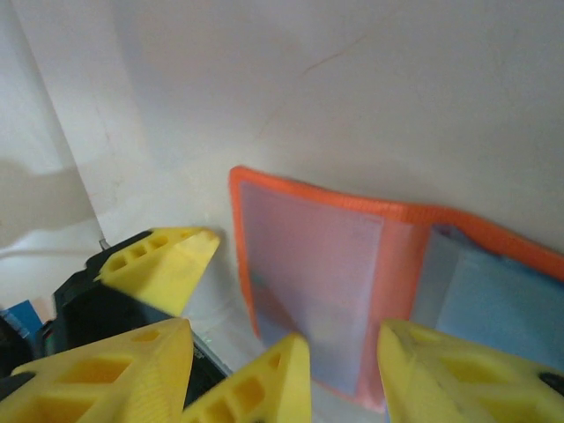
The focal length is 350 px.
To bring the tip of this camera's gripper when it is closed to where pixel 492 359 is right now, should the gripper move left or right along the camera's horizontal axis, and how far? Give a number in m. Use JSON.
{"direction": "right", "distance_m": 0.041}

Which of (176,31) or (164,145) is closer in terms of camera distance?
(176,31)

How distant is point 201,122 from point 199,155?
0.021 m

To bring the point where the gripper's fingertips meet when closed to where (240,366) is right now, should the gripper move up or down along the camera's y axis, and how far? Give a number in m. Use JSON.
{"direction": "down", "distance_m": 0.094}

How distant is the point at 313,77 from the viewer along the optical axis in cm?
11.3

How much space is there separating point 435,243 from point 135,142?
0.238 m

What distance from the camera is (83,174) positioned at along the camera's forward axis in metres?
0.480

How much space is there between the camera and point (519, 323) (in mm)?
89

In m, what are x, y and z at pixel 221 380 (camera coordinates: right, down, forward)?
(-0.057, 0.165, 0.336)

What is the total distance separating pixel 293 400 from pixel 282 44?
12.7 cm

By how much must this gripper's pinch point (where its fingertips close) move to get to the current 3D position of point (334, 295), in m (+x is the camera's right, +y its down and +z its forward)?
(0.020, -0.001, 0.042)

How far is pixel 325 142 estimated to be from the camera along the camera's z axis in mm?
120

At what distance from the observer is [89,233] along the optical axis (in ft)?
1.856

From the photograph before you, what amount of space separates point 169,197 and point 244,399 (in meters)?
0.169

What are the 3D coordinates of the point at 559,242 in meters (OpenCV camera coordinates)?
(0.064, 0.007, 0.079)

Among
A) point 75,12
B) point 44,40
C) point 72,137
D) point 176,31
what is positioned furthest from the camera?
point 72,137

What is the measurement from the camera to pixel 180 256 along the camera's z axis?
198 mm

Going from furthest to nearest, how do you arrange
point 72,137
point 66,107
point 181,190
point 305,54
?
point 72,137 > point 66,107 > point 181,190 > point 305,54

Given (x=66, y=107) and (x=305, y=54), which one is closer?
(x=305, y=54)

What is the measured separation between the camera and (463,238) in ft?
0.307

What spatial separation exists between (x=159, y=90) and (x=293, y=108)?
0.112m

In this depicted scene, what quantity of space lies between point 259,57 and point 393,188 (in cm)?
6.9

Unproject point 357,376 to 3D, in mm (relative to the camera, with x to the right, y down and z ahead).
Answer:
(33, 70, 146)

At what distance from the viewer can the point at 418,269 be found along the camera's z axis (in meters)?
0.107

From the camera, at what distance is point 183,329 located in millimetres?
88

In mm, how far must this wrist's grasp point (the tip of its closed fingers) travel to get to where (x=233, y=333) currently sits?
185

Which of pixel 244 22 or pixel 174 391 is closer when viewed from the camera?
pixel 174 391
